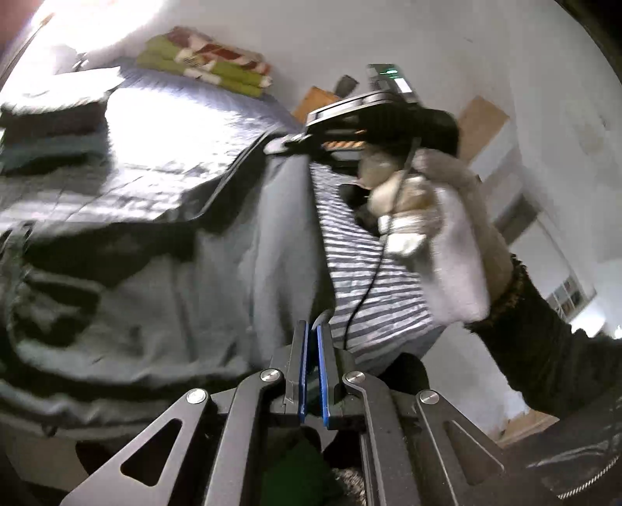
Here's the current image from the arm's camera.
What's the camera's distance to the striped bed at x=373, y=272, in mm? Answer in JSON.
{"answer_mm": 529}
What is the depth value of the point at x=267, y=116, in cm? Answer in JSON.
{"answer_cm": 100}
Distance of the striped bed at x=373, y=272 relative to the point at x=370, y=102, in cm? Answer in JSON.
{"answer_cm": 44}
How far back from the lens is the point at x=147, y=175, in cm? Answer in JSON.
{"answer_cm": 33}
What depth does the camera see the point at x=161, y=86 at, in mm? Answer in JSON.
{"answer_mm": 641}
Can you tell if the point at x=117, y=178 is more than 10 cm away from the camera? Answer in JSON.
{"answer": true}
